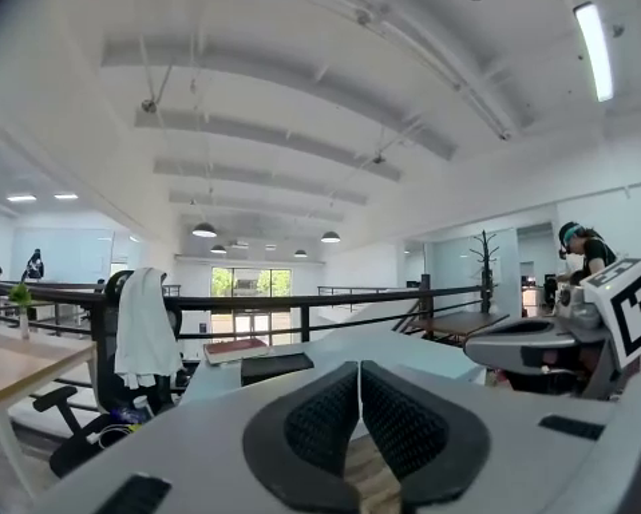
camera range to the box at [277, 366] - 66 cm
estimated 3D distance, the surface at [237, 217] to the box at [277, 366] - 650 cm
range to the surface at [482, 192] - 302 cm
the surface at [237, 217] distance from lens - 643 cm
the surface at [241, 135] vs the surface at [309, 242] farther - the surface at [309, 242]
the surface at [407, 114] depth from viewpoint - 268 cm
